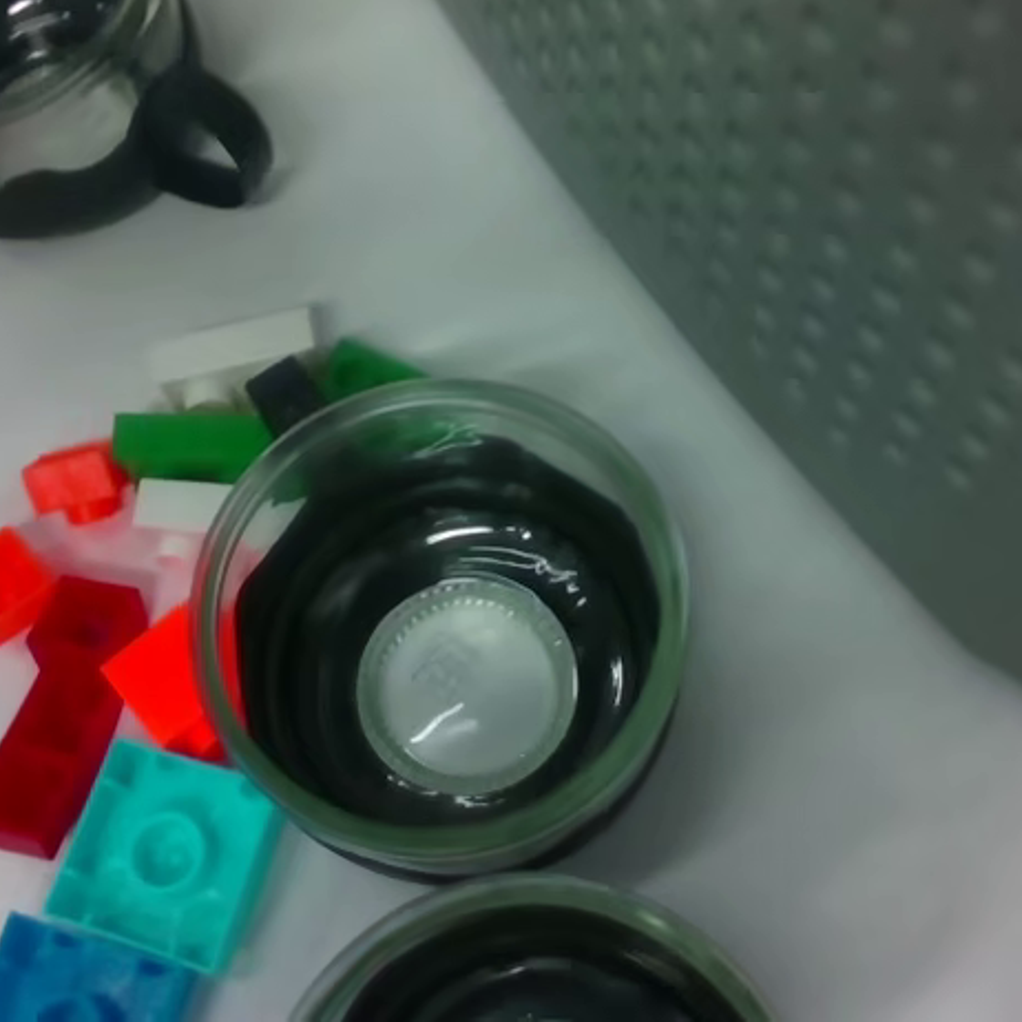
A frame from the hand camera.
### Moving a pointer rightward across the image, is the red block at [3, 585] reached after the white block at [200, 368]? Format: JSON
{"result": "no"}

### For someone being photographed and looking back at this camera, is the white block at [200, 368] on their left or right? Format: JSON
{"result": "right"}

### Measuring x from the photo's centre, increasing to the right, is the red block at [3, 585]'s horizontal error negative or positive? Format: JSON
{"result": "negative"}

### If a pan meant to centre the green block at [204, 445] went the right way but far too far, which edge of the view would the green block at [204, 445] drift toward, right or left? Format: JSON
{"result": "right"}

